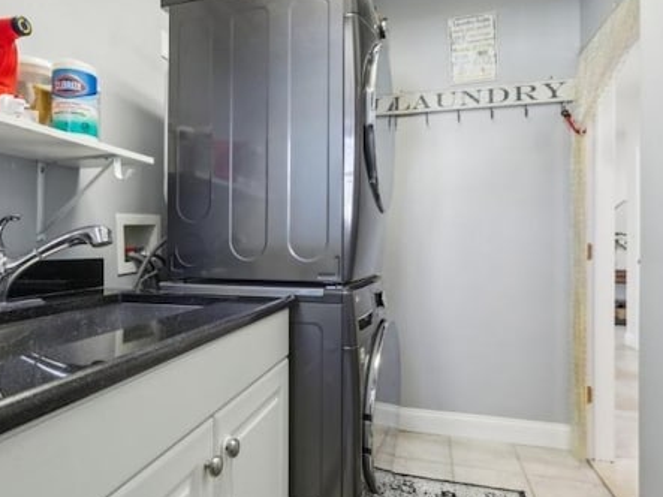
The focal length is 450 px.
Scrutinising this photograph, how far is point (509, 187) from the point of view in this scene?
2.67 m

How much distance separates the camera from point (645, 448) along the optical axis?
3.89ft

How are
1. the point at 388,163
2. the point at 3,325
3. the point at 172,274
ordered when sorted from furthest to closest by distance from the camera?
the point at 388,163 → the point at 172,274 → the point at 3,325

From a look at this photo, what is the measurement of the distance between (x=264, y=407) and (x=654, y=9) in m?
1.37

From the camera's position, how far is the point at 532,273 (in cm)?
266

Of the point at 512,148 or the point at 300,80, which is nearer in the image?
the point at 300,80

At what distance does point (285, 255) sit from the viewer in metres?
1.42

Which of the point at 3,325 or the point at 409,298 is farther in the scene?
the point at 409,298

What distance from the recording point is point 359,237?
143 centimetres

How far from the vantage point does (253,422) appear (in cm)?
110

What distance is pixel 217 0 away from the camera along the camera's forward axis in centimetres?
148

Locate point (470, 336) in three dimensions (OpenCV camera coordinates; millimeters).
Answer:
(824, 515, 2749)

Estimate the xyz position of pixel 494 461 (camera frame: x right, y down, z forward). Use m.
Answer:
(0.85, 1.11, 2.45)

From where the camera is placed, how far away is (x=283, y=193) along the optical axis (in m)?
1.43

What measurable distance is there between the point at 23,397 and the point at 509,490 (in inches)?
88.8

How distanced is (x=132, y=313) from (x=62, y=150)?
494 millimetres

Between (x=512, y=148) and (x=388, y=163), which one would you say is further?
(x=512, y=148)

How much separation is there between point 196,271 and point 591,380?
6.99ft

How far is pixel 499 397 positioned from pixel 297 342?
182 cm

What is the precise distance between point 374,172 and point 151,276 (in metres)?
0.94

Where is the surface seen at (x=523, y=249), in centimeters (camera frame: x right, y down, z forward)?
(111, 0, 267)

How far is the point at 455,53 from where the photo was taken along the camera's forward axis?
272 cm

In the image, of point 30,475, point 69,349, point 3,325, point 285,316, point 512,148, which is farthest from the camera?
point 512,148
